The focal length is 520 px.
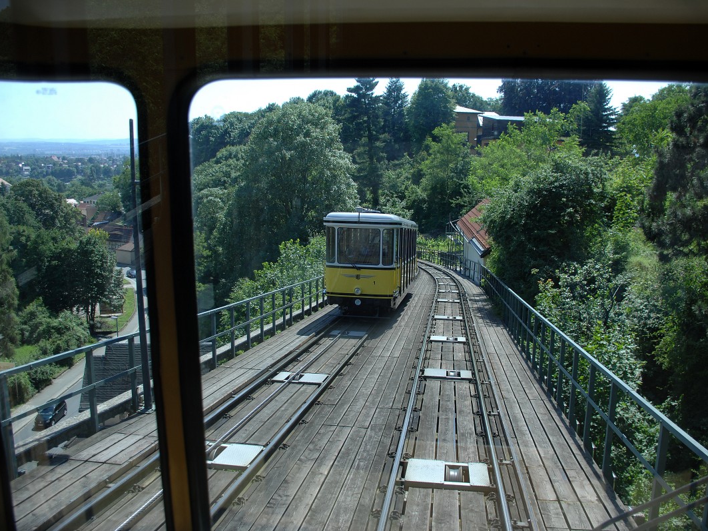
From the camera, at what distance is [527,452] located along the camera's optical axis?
16.8ft

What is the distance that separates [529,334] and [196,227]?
8631mm

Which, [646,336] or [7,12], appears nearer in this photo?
[7,12]

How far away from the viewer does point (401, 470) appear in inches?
185

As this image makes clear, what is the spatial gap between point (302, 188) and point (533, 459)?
9.38 m

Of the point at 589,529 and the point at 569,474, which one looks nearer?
the point at 589,529

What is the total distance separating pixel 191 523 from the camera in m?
2.44

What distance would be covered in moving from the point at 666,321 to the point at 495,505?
800 cm

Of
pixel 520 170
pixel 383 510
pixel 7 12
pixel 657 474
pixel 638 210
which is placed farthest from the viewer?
pixel 520 170

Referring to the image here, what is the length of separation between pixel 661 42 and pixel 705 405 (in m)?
9.50

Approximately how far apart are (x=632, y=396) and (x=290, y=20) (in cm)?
361

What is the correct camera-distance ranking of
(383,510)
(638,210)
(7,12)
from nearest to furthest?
(7,12)
(383,510)
(638,210)

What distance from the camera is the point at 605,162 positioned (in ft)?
50.5

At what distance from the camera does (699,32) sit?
2070 millimetres

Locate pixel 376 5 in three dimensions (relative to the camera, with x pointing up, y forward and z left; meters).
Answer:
(1.08, 2.16, -0.09)

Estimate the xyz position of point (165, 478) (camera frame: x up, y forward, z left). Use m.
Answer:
(-0.98, 2.41, 0.87)

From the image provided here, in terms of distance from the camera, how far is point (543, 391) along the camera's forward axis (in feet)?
24.6

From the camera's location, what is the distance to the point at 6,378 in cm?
215

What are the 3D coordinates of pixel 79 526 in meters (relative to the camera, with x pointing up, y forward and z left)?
(-1.26, 2.53, 1.33)

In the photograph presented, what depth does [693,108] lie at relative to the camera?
401 centimetres

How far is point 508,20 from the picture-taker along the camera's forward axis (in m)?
2.15

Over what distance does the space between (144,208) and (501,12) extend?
1.72 m

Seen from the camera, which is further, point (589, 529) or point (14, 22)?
point (589, 529)
